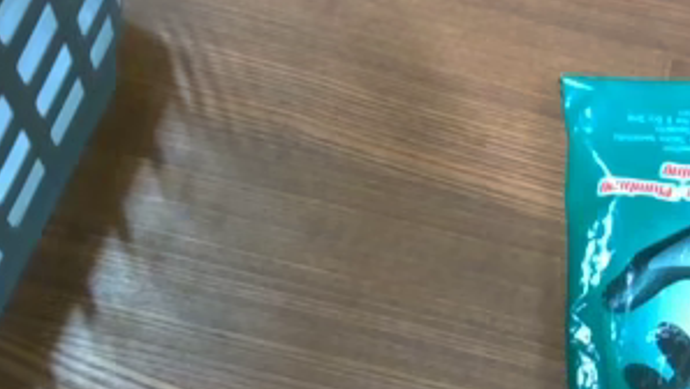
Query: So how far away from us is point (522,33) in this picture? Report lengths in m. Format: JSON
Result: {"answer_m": 0.376}
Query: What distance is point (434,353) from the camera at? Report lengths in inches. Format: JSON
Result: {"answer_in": 12.1}
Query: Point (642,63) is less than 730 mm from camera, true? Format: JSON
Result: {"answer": true}
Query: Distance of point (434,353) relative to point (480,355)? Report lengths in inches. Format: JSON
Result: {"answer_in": 0.8}
